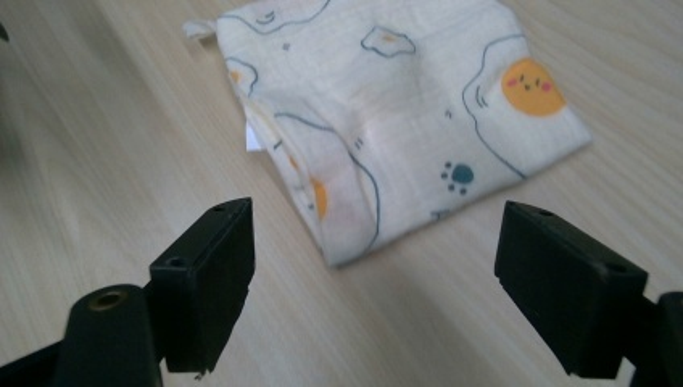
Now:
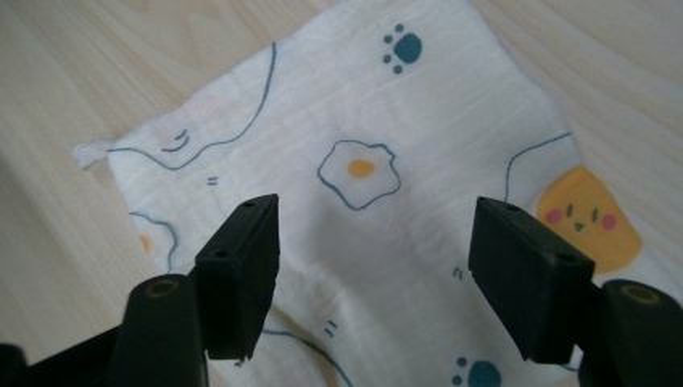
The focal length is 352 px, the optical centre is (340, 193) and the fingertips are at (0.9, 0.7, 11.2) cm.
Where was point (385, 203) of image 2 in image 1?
[405, 59]
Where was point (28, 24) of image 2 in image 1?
out of view
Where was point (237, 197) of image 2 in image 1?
[302, 59]
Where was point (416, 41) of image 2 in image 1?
out of view
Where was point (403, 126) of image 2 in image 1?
[418, 27]
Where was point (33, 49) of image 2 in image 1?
out of view
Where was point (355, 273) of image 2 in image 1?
[380, 102]
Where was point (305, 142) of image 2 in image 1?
[353, 28]
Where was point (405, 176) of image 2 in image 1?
[418, 49]
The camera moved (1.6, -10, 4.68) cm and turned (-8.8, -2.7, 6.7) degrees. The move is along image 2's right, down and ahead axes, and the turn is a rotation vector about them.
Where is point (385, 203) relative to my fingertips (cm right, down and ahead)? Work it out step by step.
Same point in image 1: (405, 59)
Lens distortion: small
With the camera's turn undone = (405, 59) rotated by (8.8, 2.7, -6.7) degrees = (407, -17)
Disparity in y = -17 − 203 = -220 px
Pixels from centre = -17 − 193 = -210 px
Depth = (focal length × move down − pixels from centre × move ahead) ÷ disparity = (352 × (-10) − (-210) × 4.68) ÷ (-220) = (-3520 − (-982.8)) ÷ (-220) = -2537.2 ÷ (-220) = 11.5 cm
Right of the camera = (x − centre x) × depth ÷ focal length = (385 − 340) × 11.5 ÷ 352 = 1.5 cm
Down from the camera = (y − centre y) × depth ÷ focal length = (203 − 193) × 11.5 ÷ 352 = 0.3 cm
Offset = (right, down, depth) − fingertips = (1.5, 0.3, 11.5) − (0.9, 0.7, 11.2) = (0.6, -0.4, 0.3) cm
Is that point where the fingertips would close? yes
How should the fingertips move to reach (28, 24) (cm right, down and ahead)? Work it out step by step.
Same point in image 1: out of view, so can't triangulate
Depth by eye ≈ 17.2 cm
Right of the camera ≈ -15.4 cm
Down from the camera ≈ -8.3 cm
Offset = (right, down, depth) − fingertips = (-15.4, -8.3, 17.2) − (0.9, 0.7, 11.2) = (-16.3, -9.0, 6.0) cm
Is that point where the fingertips would close? no
